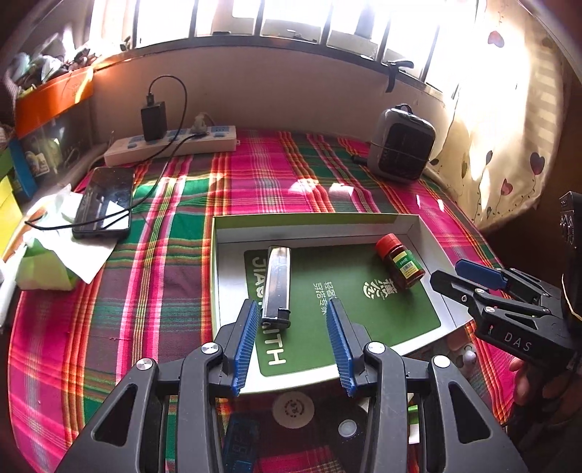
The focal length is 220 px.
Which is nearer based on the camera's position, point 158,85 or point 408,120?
point 408,120

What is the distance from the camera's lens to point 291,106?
0.428m

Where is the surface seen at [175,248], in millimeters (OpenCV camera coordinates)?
(-114, 1, 202)

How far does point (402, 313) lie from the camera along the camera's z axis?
0.195 metres

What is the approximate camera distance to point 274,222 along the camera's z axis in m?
0.212

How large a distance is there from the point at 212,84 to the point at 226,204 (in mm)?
319

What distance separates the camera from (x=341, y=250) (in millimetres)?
237

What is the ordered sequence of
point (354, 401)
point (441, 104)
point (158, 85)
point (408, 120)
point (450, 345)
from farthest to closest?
point (441, 104) > point (158, 85) > point (408, 120) > point (450, 345) > point (354, 401)

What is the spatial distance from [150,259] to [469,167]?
0.706 meters

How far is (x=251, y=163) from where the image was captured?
337 millimetres

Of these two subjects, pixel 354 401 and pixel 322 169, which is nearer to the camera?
pixel 354 401

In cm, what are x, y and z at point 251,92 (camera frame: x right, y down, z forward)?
(-8.3, -33.0, 39.2)

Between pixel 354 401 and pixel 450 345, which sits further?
pixel 450 345

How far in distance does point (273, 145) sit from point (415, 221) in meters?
0.289

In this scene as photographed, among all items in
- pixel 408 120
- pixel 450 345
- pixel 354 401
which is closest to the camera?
pixel 354 401

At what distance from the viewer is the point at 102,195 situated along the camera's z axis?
20.9 centimetres

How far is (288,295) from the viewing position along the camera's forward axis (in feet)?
0.588

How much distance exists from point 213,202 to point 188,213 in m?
0.035

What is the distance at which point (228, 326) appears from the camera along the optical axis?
91mm

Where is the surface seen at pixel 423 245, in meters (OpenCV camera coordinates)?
(0.167, -0.003, 0.246)

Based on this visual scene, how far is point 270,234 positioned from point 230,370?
161 millimetres

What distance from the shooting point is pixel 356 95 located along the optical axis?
42.0cm

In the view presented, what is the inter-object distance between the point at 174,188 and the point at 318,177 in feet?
0.708
